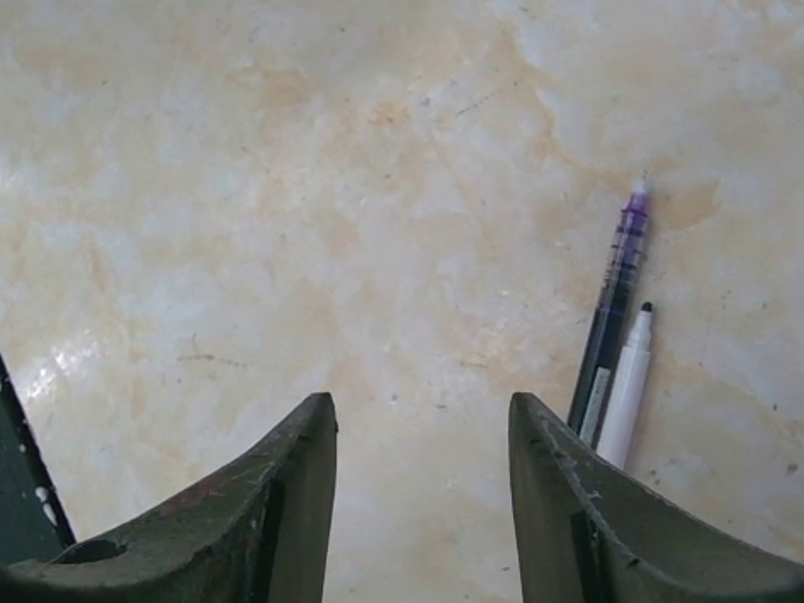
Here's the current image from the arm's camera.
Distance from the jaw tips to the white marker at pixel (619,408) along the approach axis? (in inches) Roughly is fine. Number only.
2
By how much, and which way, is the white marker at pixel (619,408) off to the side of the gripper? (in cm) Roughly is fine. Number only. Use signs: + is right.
6
